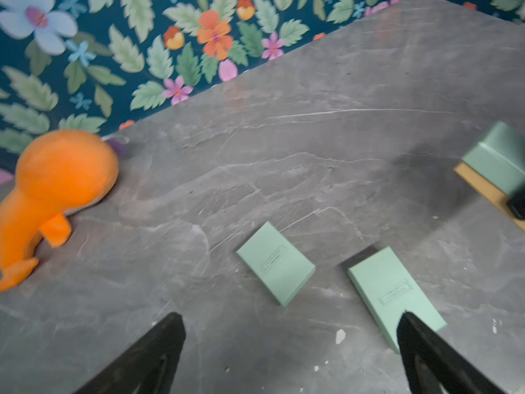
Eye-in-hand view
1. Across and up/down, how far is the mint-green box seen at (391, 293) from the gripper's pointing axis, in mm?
93 mm right and 85 mm down
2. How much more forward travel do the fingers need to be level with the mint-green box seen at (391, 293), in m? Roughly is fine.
approximately 0.09 m
